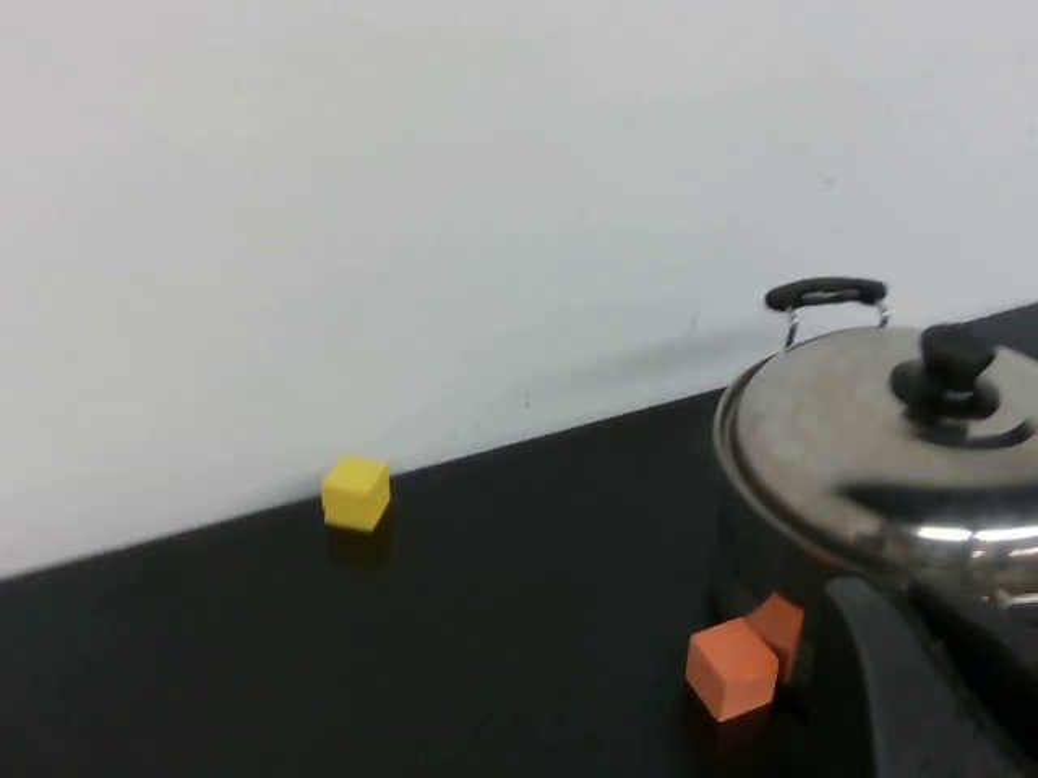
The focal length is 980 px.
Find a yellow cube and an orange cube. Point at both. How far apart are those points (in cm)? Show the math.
Yellow cube: pixel (354, 495), depth: about 66.7 cm
Orange cube: pixel (730, 668), depth: about 54.0 cm
Gap in the image plane: about 24.2 cm
Depth gap = 66.7 - 54.0 = 12.7 cm
Total distance = sqrt(gap in the image plane^2 + depth gap^2) = sqrt(24.2^2 + 12.7^2) = 27.3 cm
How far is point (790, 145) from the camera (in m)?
0.72
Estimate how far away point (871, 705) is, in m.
0.09
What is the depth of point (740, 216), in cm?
73.9
